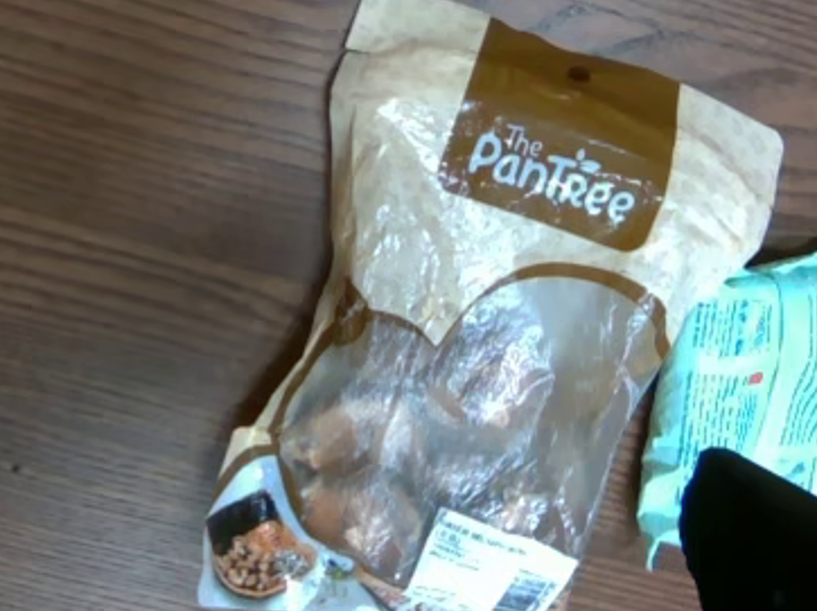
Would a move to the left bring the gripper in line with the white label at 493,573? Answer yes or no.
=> No.
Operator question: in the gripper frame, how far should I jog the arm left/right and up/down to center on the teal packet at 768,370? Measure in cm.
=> Right: 15.6 centimetres, then down: 8.6 centimetres.
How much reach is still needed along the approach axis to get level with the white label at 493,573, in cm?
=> Approx. 10.0 centimetres.
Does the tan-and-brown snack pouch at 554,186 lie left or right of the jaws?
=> Right.
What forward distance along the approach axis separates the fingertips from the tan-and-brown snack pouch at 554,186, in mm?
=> Approx. 143 millimetres.
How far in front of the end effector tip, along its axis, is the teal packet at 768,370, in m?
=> Approx. 0.135 metres.
